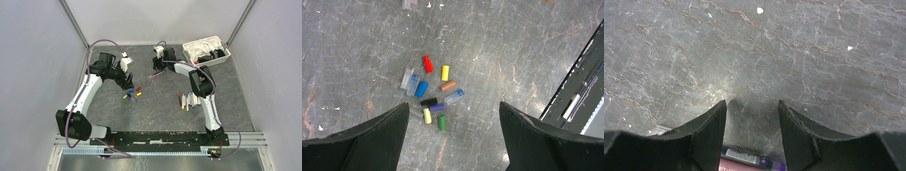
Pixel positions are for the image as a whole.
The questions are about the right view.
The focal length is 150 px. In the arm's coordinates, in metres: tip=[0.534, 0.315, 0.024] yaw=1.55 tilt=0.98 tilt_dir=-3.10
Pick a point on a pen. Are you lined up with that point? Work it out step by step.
Pen: at (743, 160)
Going straight down, the gripper lands at: (753, 103)
Offset right in the picture: about -0.010 m
Offset up in the picture: about -0.054 m
Picture right, in the arm's axes = (cos(yaw), sin(yaw)) = (cos(1.55), sin(1.55)) = (0.021, 1.000)
Picture up, in the arm's axes = (-sin(yaw), cos(yaw)) = (-1.000, 0.021)
Move = offset right * picture right + offset up * picture up = -0.010 * (0.021, 1.000) + (-0.054) * (-1.000, 0.021) = (0.054, -0.011) m
New position = tip + move = (0.534, 0.315) + (0.054, -0.011) = (0.588, 0.304) m
Length of the move = sqrt(0.054^2 + (-0.011)^2) = 0.055 m
Lined up (within 0.02 m)? 0.055 >= 0.02, so no
